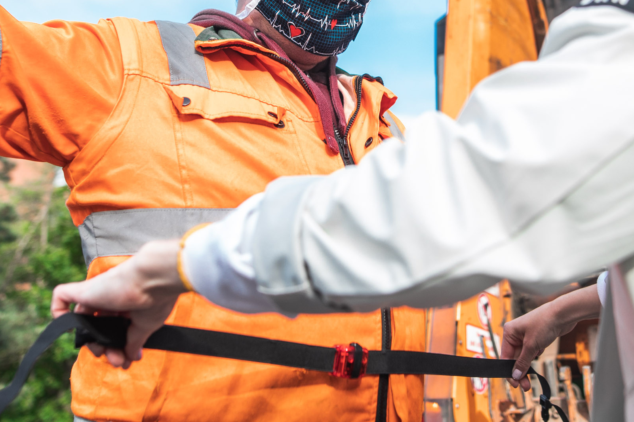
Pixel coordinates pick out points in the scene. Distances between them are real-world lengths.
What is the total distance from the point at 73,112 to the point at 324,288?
0.76 m

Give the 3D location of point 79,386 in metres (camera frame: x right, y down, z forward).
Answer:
(-0.40, 0.29, 1.62)

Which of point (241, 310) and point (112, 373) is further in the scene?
point (112, 373)

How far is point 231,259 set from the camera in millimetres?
1085

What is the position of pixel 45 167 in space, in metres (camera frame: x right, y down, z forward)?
(-10.60, -1.85, 36.00)

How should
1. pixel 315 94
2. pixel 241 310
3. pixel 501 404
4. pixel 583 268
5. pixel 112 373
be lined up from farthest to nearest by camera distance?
pixel 501 404, pixel 315 94, pixel 112 373, pixel 241 310, pixel 583 268

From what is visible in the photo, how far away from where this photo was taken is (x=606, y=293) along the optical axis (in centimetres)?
158

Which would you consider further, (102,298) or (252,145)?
(252,145)

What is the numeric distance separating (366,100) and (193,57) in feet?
1.54

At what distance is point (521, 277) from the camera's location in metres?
0.93

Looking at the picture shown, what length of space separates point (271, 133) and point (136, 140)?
27 centimetres

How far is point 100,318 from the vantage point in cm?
126

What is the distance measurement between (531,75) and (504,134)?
0.08m

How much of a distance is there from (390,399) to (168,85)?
727mm

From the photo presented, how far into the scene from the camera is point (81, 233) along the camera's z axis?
5.86ft

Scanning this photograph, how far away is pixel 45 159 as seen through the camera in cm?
172

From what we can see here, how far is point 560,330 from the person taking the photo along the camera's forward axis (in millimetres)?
1846

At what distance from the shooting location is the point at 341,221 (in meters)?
1.00

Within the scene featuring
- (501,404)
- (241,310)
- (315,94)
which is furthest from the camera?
(501,404)

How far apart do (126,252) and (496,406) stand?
1860 mm

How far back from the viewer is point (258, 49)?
5.95 ft

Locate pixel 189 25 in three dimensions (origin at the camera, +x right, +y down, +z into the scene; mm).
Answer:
(-268, -396, 1872)

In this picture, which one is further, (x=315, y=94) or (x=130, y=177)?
(x=315, y=94)
